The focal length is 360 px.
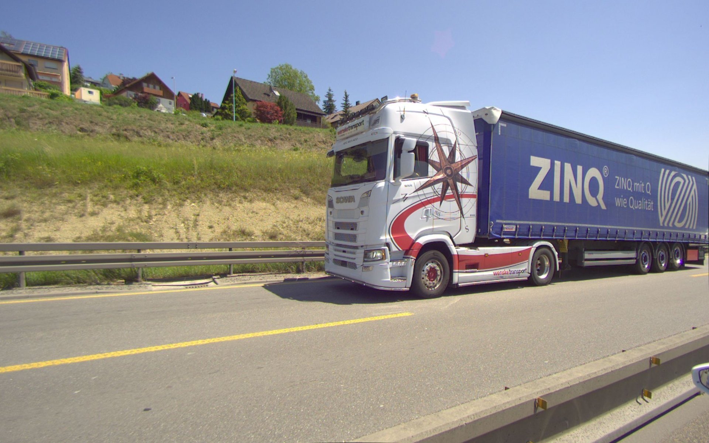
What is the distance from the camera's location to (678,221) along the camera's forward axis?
1371 centimetres

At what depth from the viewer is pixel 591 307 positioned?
21.8 feet

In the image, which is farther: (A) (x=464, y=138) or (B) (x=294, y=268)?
(B) (x=294, y=268)

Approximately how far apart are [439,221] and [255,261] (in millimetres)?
5152

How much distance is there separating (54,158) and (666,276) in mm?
20583

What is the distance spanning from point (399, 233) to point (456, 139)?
7.89 ft

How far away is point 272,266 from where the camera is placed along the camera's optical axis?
9958 mm

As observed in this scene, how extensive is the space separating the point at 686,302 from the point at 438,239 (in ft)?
16.8

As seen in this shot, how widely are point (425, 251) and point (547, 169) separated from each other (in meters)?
4.33

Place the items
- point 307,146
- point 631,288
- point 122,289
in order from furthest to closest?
point 307,146, point 631,288, point 122,289

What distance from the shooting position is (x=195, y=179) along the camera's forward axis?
49.2ft

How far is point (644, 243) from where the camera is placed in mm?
12482

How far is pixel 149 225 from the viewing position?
40.4ft

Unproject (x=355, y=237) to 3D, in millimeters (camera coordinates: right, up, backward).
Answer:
(-48, -297, -8523)

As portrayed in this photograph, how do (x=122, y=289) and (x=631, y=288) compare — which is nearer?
(x=122, y=289)

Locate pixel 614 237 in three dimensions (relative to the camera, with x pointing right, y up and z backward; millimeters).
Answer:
(8779, -448, -12404)

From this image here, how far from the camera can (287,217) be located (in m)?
15.3

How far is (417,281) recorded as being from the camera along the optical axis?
7268mm

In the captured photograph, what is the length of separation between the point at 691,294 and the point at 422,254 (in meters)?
6.28

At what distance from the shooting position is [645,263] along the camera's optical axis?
1256cm

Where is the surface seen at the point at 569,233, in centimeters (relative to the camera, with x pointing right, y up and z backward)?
(584, -26, -999)

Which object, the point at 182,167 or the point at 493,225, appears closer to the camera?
the point at 493,225

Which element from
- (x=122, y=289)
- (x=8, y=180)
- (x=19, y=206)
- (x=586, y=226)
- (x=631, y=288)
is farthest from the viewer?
(x=8, y=180)
